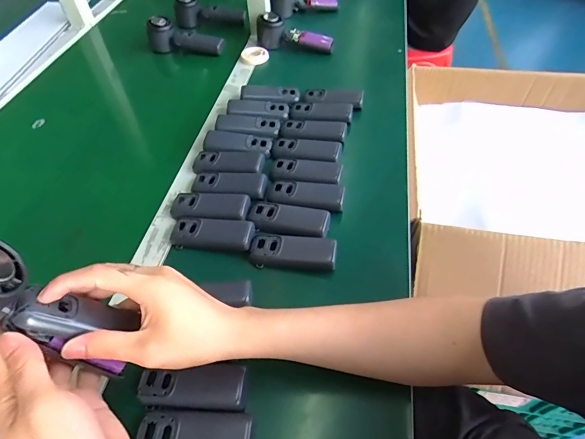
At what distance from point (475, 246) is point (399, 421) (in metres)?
0.243

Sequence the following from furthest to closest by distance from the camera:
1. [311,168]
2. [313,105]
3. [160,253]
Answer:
[313,105], [311,168], [160,253]

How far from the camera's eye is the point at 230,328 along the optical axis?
1.040ft

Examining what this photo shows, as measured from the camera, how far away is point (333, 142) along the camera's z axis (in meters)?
0.576

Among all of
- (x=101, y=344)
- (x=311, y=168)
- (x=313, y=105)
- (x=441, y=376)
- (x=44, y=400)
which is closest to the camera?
(x=44, y=400)

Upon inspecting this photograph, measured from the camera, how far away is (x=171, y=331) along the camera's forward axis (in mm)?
299

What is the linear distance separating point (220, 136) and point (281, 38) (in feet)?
1.031

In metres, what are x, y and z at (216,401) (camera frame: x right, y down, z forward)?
(-0.071, 0.171, 0.355)

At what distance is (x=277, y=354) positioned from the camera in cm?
33.4

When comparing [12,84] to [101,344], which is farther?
[12,84]

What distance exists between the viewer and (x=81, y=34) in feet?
2.904

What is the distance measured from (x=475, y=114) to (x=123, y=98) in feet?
2.875

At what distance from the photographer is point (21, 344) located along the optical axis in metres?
0.261

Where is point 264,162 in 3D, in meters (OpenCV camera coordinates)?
(-0.042, -0.086, 0.572)

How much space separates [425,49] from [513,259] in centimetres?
112.9

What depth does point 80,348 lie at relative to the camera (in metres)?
0.285

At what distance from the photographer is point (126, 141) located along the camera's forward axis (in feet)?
3.168

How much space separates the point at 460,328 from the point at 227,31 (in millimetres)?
827

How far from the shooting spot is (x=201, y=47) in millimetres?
786

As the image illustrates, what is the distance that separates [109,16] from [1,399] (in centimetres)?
95.7

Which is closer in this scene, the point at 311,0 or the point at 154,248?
the point at 154,248

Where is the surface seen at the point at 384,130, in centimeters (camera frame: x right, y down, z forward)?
(14.9, -14.5, 61.4)

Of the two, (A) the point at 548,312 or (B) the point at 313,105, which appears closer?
(A) the point at 548,312
